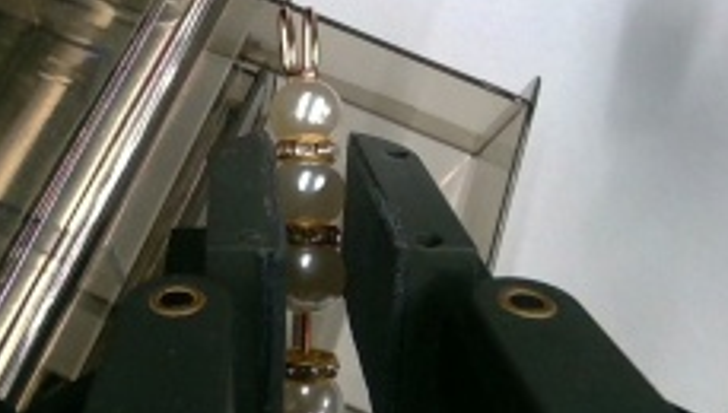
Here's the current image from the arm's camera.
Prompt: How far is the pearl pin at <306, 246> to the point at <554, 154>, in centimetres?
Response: Roughly 15.2cm

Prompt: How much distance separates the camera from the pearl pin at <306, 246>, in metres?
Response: Roughly 0.097m

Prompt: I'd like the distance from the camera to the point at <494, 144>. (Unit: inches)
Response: Roughly 6.7in

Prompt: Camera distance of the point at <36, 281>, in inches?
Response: Roughly 3.2in

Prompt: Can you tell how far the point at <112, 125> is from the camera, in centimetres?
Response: Roughly 9.0cm

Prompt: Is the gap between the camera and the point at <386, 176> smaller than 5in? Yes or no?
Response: Yes

